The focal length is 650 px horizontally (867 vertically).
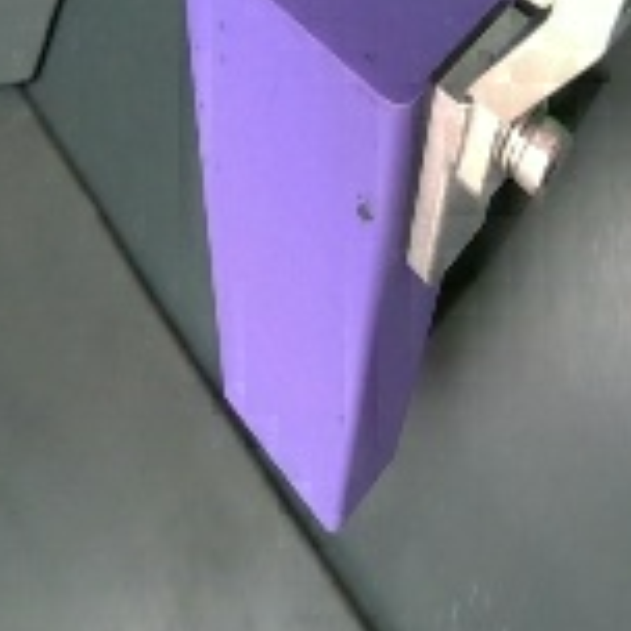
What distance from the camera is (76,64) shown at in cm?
41.7

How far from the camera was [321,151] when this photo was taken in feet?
0.43

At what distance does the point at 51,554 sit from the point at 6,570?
0.98 inches

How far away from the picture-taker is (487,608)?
0.32 metres

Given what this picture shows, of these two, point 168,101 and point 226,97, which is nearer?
point 226,97

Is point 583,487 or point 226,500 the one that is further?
point 226,500

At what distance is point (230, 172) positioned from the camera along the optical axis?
0.16 metres

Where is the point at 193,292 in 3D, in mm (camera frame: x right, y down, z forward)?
(-74, -11, 392)

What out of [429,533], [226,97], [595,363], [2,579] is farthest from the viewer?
[2,579]

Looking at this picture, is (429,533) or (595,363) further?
(429,533)

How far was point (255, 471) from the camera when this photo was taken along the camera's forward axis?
36.8cm

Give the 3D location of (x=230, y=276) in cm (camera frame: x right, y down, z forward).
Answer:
(-2.5, -0.9, 19.2)

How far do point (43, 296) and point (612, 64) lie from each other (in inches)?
12.89

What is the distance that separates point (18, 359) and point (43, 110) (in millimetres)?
139

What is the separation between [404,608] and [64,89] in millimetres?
324

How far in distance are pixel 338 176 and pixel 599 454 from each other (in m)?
0.20

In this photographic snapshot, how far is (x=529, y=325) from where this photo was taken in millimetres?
289

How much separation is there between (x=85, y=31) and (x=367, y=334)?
1.087 feet

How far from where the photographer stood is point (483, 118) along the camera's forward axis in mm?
106

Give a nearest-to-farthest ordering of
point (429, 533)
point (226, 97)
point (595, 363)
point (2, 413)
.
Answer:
point (226, 97) < point (595, 363) < point (429, 533) < point (2, 413)

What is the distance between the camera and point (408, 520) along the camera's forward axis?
0.33 meters

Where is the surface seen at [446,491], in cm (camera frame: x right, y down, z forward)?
(6.3, 6.4, 32.1)

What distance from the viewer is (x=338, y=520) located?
0.23 metres
